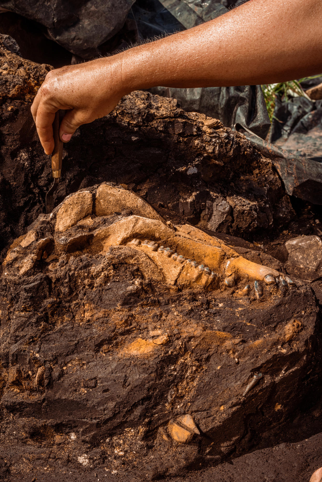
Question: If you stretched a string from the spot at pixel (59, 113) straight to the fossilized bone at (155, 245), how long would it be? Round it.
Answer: 19 cm.

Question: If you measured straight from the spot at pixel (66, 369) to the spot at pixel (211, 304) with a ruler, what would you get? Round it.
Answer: 17 cm.

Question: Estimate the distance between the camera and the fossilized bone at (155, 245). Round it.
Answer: 51 cm.

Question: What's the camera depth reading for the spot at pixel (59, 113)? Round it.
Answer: 52 cm.

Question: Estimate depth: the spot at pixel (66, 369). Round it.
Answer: 47 cm.

